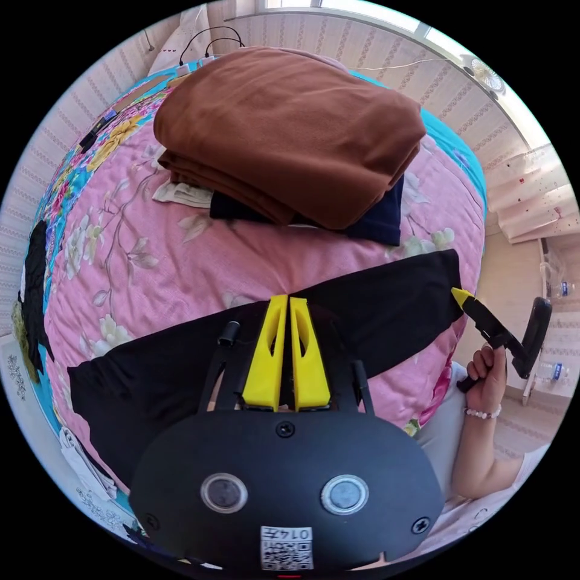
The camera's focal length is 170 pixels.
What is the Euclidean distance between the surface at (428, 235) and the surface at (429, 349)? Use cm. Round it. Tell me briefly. The estimated distance from the surface at (429, 349) to the surface at (428, 235) is 17 cm.
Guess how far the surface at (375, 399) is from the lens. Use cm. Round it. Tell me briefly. Along the camera's viewing axis, the surface at (375, 399) is 17 cm out.
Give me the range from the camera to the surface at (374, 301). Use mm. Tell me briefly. The surface at (374, 301) sits 178 mm from the camera.
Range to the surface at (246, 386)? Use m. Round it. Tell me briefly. From where the picture was taken, the surface at (246, 386) is about 0.06 m away.
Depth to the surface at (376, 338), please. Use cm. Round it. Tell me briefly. The range from the camera to the surface at (376, 338) is 18 cm.
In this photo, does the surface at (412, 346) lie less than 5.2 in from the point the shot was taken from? No.
